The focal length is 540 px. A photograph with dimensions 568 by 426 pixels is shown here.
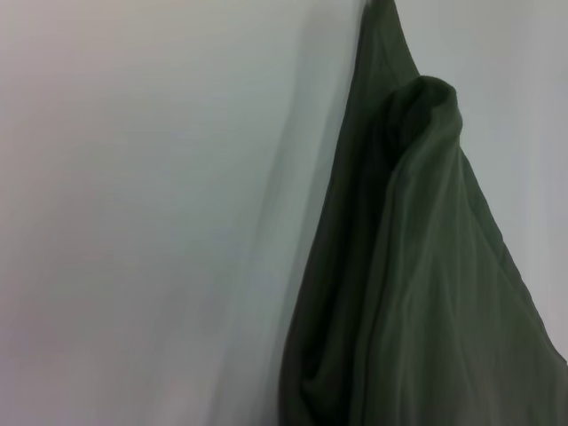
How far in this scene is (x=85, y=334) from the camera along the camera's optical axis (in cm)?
12.1

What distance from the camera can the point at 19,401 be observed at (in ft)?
0.357

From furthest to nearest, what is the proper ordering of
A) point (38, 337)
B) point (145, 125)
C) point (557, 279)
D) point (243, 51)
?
point (557, 279) > point (243, 51) > point (145, 125) > point (38, 337)

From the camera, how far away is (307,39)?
0.203 meters

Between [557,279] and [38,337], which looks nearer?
[38,337]

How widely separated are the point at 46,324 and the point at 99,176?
3.5cm

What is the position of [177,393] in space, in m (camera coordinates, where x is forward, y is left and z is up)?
(0.143, 0.026, -0.047)

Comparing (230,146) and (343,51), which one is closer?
(230,146)

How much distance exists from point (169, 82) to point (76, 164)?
0.037 m

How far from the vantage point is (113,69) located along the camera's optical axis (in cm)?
13.0

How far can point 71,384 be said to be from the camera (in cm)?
11.8

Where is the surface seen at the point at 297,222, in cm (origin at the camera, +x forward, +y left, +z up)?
(19.3, -0.7, -0.2)

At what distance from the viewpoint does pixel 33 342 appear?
0.112m

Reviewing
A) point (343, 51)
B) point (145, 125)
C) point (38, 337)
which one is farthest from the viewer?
point (343, 51)

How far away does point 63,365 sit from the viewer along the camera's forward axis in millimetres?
117

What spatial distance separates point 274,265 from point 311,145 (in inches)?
2.01

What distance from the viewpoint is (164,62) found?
14.3 centimetres

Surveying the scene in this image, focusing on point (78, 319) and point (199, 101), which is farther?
point (199, 101)

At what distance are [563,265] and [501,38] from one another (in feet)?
1.124

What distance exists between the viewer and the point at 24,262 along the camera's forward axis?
111mm

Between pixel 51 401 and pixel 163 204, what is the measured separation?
0.174 feet

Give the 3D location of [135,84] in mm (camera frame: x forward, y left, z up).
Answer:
(136, 36, 33)

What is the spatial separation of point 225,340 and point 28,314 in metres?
0.062
